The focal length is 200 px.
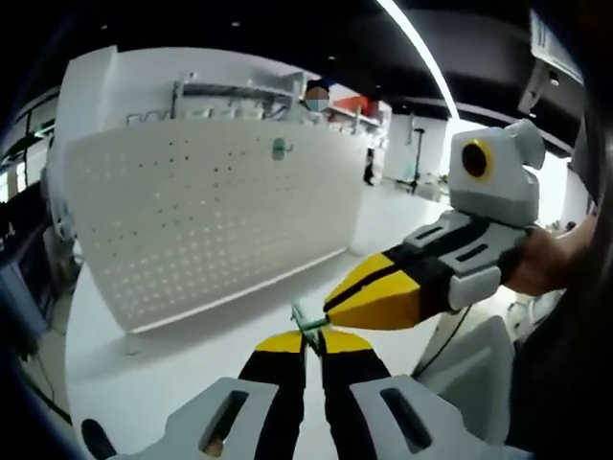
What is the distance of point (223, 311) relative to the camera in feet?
1.266

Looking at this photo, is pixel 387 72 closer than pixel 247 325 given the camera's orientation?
No

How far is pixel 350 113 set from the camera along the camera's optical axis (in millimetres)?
3226

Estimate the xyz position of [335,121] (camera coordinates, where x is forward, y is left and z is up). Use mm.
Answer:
(3402, -497, 2126)

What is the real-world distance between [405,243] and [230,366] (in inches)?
12.88

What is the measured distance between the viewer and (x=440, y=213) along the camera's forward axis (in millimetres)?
1317

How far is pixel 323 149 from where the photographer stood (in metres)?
0.455

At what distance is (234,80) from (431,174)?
3926 millimetres

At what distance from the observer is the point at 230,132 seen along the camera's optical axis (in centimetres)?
29.5

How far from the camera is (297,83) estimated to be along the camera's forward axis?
2.195 m

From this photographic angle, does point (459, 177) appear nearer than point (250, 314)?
Yes

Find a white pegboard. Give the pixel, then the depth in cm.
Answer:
(206, 225), 33.0 cm

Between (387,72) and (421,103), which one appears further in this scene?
(421,103)

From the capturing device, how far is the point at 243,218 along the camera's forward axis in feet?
1.247

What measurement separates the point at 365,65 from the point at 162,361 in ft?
13.150

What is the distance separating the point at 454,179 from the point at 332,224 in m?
0.470

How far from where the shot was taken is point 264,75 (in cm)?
234.4

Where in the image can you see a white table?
[153,369]

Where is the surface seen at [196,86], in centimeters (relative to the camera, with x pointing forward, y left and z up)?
(152.0, 121.9, 159.7)
